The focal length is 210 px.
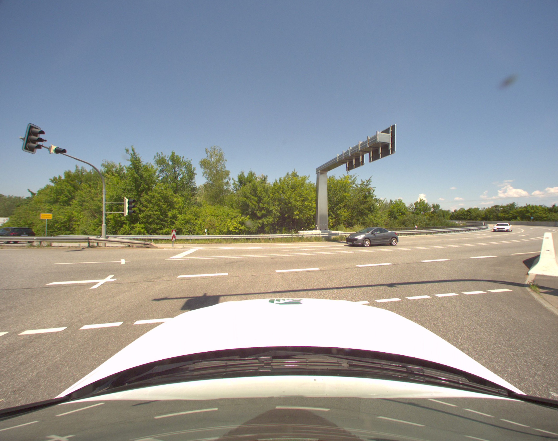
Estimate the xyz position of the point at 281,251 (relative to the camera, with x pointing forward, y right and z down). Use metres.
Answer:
(11.97, -0.09, 1.83)

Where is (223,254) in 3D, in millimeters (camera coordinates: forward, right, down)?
(10933, -3117, 1808)

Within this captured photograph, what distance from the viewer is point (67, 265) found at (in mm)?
8099

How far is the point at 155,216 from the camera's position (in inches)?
871

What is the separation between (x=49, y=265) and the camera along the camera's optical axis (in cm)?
809

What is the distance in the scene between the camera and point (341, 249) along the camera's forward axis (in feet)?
43.3

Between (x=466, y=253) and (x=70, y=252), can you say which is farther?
(x=70, y=252)

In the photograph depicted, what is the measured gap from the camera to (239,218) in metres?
21.9

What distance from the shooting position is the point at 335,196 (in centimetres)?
2830

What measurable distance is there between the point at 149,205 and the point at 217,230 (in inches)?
292

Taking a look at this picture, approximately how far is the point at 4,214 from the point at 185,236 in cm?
6995

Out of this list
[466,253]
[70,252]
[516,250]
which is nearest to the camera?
[466,253]

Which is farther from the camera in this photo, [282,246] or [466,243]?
[466,243]

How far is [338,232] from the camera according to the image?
2351 centimetres

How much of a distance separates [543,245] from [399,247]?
264 inches

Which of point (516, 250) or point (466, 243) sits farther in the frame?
point (466, 243)

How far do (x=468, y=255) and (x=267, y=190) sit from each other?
56.7ft

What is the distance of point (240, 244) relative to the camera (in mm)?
17930

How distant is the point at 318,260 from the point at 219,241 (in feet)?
44.8

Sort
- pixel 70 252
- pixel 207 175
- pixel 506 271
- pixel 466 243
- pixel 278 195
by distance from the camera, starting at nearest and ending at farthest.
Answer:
pixel 506 271, pixel 70 252, pixel 466 243, pixel 278 195, pixel 207 175

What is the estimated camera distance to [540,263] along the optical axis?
607 cm

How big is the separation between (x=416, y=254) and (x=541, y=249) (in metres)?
3.99

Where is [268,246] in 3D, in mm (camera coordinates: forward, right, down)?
(16222, -1116, 2050)
